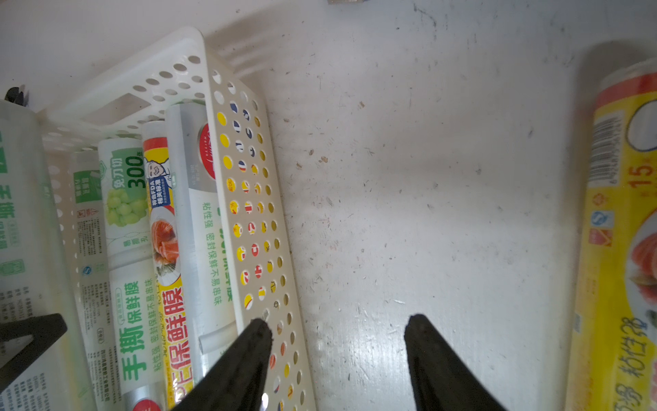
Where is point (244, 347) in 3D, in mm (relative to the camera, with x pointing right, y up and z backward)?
(-32, -49, -83)

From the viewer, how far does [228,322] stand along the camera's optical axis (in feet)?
0.633

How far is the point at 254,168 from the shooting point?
7.32 inches

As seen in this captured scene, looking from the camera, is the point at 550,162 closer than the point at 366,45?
Yes

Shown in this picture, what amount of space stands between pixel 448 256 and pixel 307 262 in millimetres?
118

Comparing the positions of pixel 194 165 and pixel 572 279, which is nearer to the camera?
pixel 572 279

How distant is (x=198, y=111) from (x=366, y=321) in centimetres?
22.2

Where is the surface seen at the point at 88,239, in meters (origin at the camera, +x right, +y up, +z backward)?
(-0.246, -0.035, -0.231)

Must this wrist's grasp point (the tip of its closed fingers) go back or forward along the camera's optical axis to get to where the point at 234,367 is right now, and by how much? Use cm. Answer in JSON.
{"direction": "back", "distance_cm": 2.1}

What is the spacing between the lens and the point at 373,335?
19.2cm

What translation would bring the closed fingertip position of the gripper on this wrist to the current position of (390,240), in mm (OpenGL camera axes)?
(48, 21, -95)

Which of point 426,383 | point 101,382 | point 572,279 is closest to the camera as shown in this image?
point 426,383

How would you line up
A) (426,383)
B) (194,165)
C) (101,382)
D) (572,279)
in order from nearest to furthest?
(426,383) → (572,279) → (194,165) → (101,382)

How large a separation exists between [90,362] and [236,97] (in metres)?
0.276

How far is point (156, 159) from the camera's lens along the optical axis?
0.216 meters

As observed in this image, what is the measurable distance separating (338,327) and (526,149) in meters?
0.194

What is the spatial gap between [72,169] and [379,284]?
1.080 feet

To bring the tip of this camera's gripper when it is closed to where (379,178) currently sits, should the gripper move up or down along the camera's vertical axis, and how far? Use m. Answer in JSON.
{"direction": "up", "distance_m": 0.069}

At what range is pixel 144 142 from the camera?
22.0 centimetres

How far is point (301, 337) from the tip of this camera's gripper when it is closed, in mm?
125

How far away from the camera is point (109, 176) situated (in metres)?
0.224

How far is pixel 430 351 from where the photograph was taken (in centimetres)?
7.9

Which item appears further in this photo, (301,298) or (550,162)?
(301,298)

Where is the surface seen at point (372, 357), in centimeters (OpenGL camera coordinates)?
(3.3, -12.1, -19.2)

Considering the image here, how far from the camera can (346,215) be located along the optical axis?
201mm

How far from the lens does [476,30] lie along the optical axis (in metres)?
0.176

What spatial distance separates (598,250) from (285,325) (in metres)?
0.205
